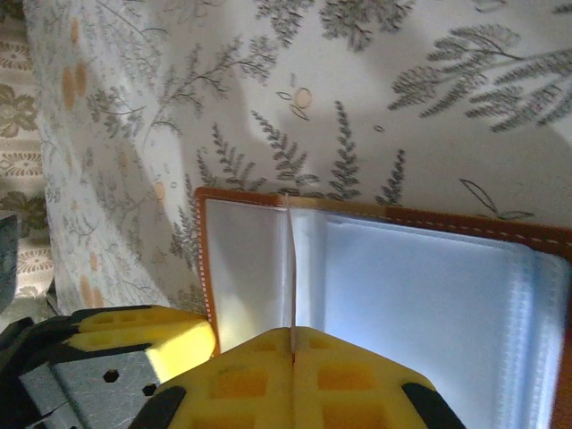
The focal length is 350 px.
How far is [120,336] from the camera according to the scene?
0.160 meters

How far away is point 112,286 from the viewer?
0.302 metres

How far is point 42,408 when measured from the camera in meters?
0.139

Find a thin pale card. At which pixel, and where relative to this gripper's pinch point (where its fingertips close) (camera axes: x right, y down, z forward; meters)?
[290,268], offset (0.000, -0.014, 0.044)

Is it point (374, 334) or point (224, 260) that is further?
point (224, 260)

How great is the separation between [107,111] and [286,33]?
0.622ft

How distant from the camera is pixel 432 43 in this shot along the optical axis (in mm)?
92

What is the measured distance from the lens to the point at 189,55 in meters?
0.174

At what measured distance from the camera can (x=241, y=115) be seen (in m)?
0.151

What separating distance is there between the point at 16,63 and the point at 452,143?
578 millimetres

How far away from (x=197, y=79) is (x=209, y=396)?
15.0cm

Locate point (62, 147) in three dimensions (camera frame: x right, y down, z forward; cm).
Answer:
(-23.7, -6.9, 36.1)

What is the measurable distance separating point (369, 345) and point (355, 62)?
0.092 metres

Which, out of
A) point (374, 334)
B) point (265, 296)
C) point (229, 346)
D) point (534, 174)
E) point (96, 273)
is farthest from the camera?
point (96, 273)

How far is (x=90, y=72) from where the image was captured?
274mm

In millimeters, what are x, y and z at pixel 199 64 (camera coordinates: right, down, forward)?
(-43, -72, 168)

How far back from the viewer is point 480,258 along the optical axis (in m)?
0.088
